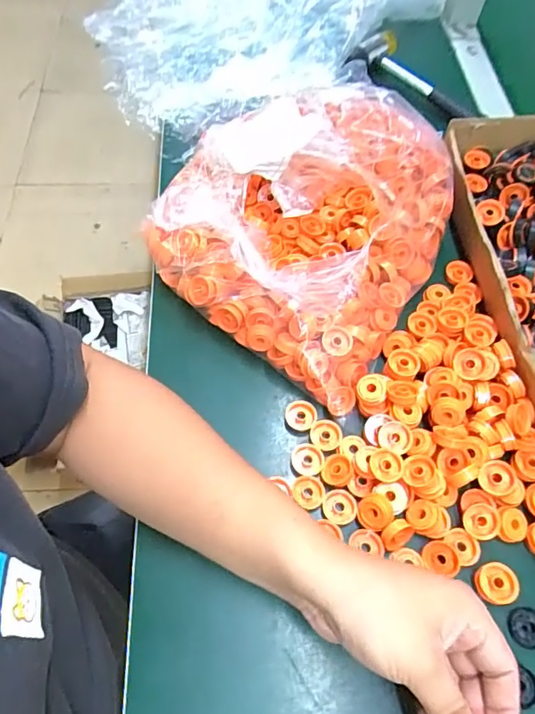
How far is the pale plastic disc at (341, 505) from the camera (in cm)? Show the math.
Edges: (339, 489), (339, 526)
Actual span ~ 2.9 cm
Span in the image = 526 - 489 = 37 px
Focal length ~ 490 px
Distance from the camera = focal length * actual span / span in the image = 490 * 2.9 / 37 = 38.4 cm
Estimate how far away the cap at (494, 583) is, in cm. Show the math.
Edges: (473, 584), (519, 584)
Actual span ~ 3.3 cm
Span in the image = 519 - 473 = 46 px
Distance from the camera = focal length * actual span / span in the image = 490 * 3.3 / 46 = 35.2 cm
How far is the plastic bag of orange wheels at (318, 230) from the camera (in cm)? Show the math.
Edges: (404, 99), (225, 333)
Actual span ~ 26.5 cm
Span in the image = sqrt((404 - 225)**2 + (333 - 99)**2) = 295 px
Distance from the camera = focal length * actual span / span in the image = 490 * 26.5 / 295 = 44.0 cm
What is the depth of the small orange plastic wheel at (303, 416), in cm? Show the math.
Edges: (284, 416), (317, 416)
Actual span ~ 2.8 cm
Span in the image = 317 - 284 = 33 px
Distance from the camera = focal length * actual span / span in the image = 490 * 2.8 / 33 = 41.6 cm
